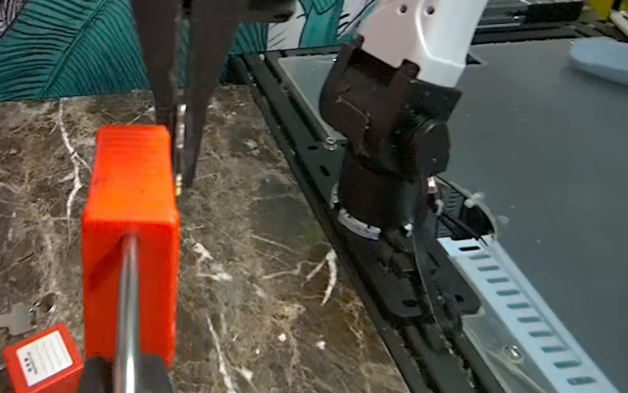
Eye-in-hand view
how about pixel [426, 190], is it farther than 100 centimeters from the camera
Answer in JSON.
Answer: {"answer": false}
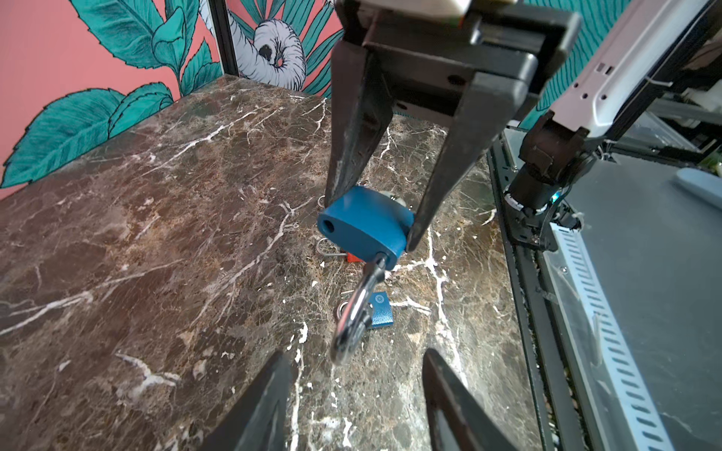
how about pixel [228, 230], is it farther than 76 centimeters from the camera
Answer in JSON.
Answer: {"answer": false}
